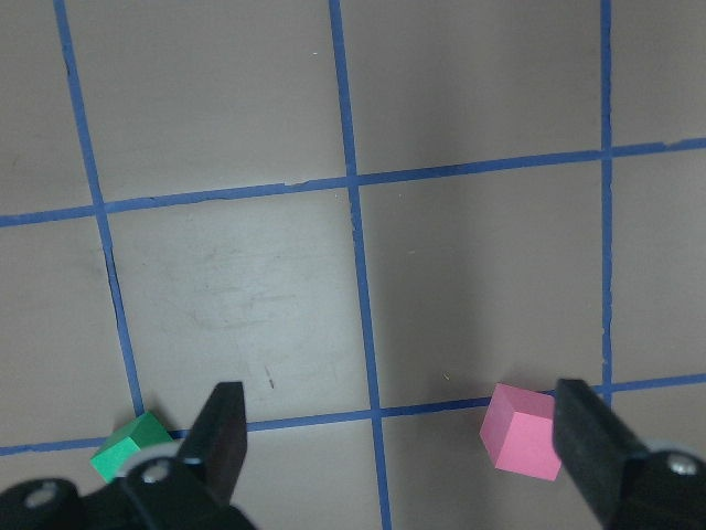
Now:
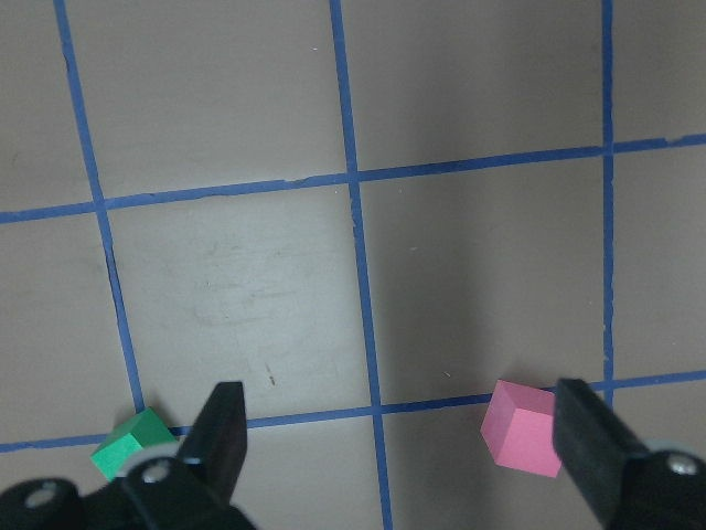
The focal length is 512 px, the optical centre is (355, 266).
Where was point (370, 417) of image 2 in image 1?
[369, 421]
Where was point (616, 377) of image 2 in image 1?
[614, 380]
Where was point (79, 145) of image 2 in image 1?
[79, 148]
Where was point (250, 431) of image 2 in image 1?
[250, 434]
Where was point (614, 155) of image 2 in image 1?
[613, 159]
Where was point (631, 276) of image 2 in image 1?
[630, 280]
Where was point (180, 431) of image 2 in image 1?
[179, 434]
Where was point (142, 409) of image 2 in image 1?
[142, 412]
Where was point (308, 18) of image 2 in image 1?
[307, 22]
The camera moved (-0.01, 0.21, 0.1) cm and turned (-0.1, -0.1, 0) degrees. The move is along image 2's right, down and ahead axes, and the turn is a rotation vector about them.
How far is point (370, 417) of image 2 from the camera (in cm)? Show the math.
Match in image 1: (369, 421)
Lens distortion: small
Without the rotation = (369, 421) rotated by (0.1, 0.1, 0) degrees = (370, 420)
Parallax in y = 420 − 417 = 3 px, too small to triangulate
Depth ≈ 51.5 cm
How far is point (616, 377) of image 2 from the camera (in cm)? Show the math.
Match in image 1: (614, 380)
Lens distortion: small
Without the rotation = (614, 380) rotated by (0.1, 0.1, 0) degrees = (615, 379)
Parallax in y = 379 − 377 = 2 px, too small to triangulate
Depth ≈ 51.1 cm
